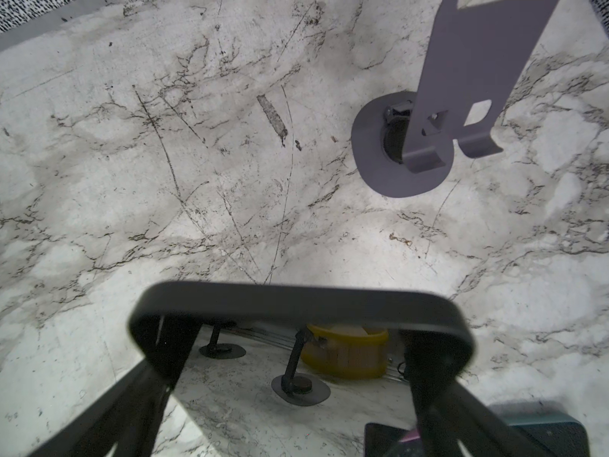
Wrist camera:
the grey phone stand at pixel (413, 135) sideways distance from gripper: 7.1cm right
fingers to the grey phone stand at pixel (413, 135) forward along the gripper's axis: 9.5cm
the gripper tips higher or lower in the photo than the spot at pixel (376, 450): higher
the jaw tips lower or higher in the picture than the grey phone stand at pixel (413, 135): lower
